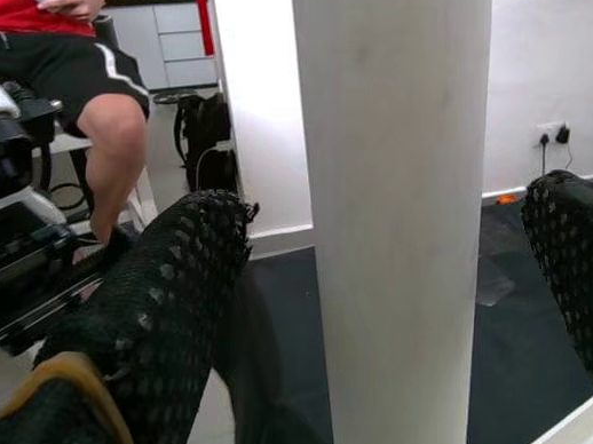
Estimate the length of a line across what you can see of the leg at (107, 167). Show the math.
Actual span ≈ 11.7 cm
Edge pixels: (86, 171), (143, 163)
Span in pixels = √((143 − 86)² + (171 − 163)²) = 58 px
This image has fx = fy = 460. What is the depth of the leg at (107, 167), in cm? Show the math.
Distance from the camera = focal length × actual span ÷ span in pixels = 460 × 11.7 ÷ 58 = 92.8 cm
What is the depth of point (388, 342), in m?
0.09
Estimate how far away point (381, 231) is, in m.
0.08
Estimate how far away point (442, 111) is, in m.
0.08
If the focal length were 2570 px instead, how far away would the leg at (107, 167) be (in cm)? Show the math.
Distance from the camera = focal length × actual span ÷ span in pixels = 2570 × 11.7 ÷ 58 = 518.4 cm
